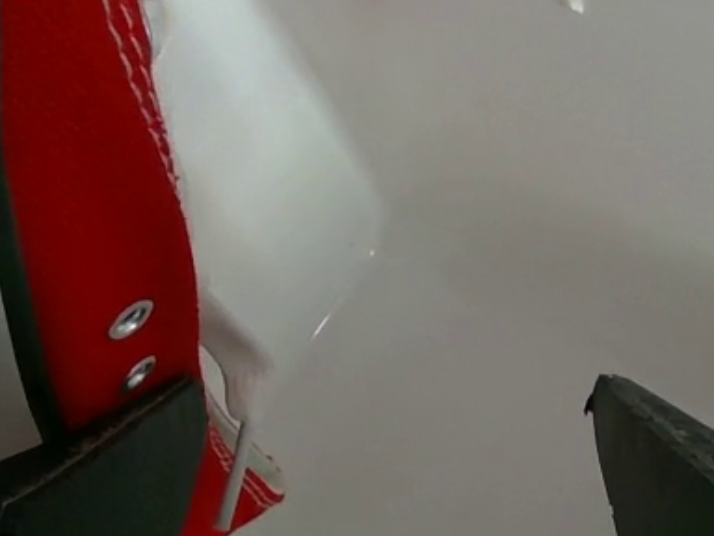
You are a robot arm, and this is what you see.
i need the depth for the red shoe at 80,177
Answer:
roughly 101mm
Can you tell me whether the point at 95,4 or the point at 655,179 is closer to the camera?
Answer:
the point at 95,4
Between the point at 365,449 and the point at 631,17, which is nearer the lens?
Answer:
the point at 631,17
Taking the point at 175,402 as the closer one, how much farther is the point at 398,410?
Answer:
roughly 111mm
Need depth of the point at 168,466 from the camera.
Answer:
roughly 138mm
